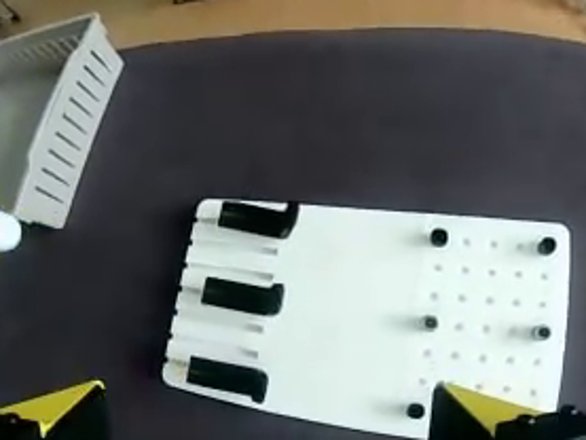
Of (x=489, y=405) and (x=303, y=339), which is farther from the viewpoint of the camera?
(x=303, y=339)

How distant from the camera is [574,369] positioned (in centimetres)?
25.5

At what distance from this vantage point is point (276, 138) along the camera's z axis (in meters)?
0.387

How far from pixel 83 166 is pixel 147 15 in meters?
1.548

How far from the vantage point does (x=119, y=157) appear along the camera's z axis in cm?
44.0

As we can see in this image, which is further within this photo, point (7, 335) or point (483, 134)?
point (7, 335)

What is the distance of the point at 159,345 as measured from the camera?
356 mm

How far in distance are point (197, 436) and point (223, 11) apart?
1.581 metres

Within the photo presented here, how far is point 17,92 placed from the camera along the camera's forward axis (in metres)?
0.559

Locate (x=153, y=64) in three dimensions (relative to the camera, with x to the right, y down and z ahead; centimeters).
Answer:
(-15.8, -17.9, 47.3)

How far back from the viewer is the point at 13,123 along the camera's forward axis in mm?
534

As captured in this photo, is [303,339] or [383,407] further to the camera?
[303,339]

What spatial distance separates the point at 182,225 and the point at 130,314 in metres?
0.093

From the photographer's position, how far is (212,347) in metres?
0.334

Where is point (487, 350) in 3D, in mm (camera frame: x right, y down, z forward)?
(133, 87, 275)

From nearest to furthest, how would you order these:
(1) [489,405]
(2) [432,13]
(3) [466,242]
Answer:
(1) [489,405] < (3) [466,242] < (2) [432,13]

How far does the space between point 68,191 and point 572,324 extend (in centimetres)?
48.0

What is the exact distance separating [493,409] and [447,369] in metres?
0.214

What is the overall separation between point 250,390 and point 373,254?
0.429ft

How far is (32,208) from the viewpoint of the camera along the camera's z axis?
38.8 centimetres

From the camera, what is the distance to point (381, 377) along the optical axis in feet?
0.954

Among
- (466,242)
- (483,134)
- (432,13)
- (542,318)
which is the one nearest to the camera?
(542,318)

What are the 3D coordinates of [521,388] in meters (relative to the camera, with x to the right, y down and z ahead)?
(0.155, 0.112, 0.259)
